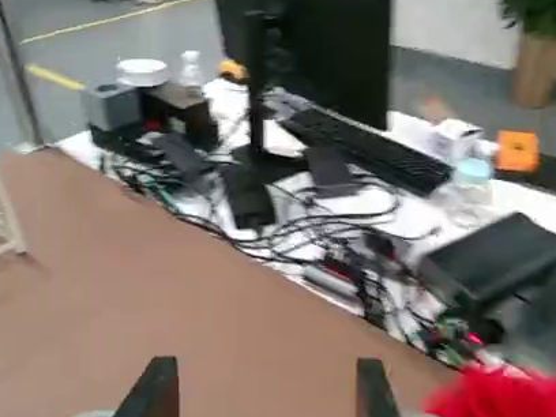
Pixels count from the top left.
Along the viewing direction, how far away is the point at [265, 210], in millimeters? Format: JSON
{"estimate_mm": 999}
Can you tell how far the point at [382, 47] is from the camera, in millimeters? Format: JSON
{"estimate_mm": 885}
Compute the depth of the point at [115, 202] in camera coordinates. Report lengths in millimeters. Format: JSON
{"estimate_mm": 1058}
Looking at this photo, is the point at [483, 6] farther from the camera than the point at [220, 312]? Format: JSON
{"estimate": true}
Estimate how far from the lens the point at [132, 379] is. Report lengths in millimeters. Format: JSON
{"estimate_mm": 709}
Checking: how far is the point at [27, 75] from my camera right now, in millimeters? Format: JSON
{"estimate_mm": 1170}
